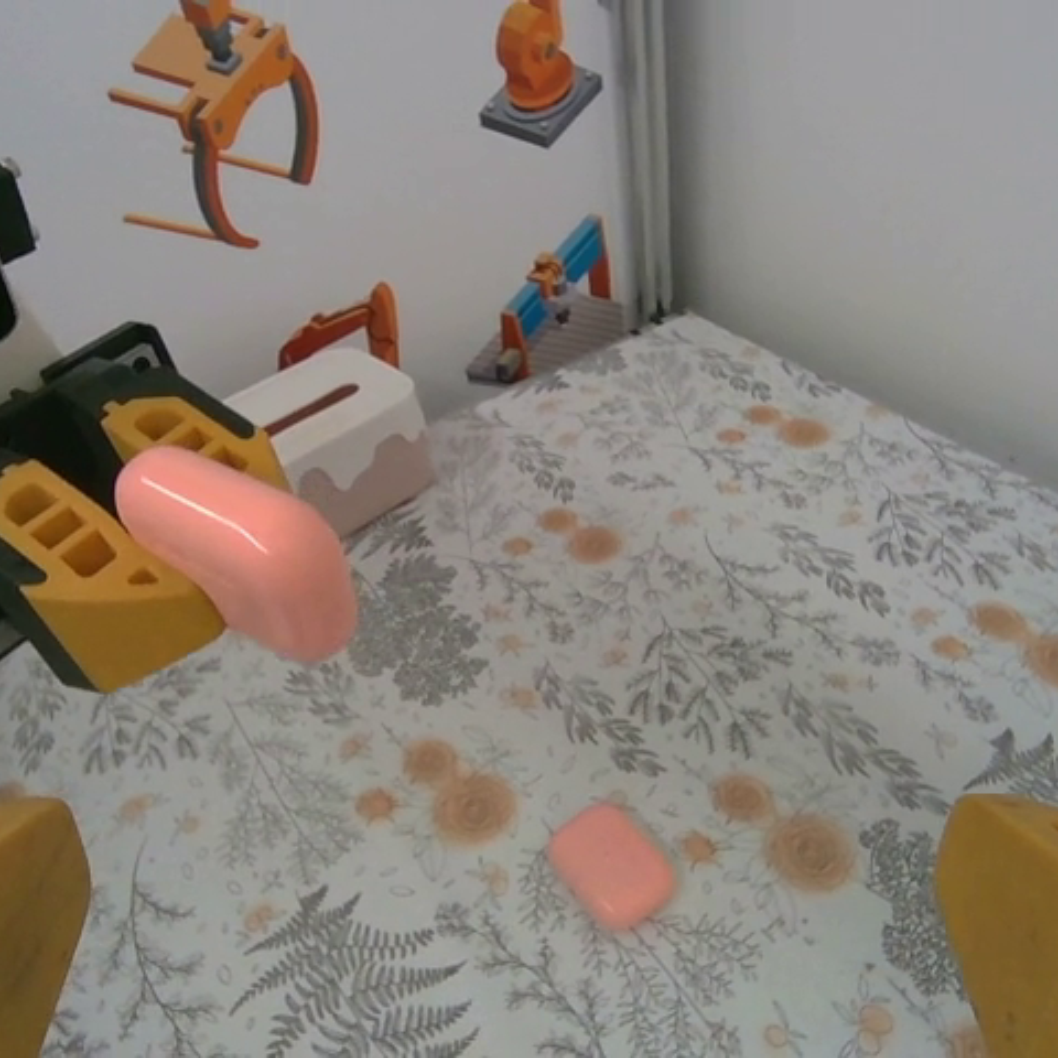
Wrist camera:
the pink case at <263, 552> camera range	17.1 centimetres
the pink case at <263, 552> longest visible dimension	6.1 centimetres
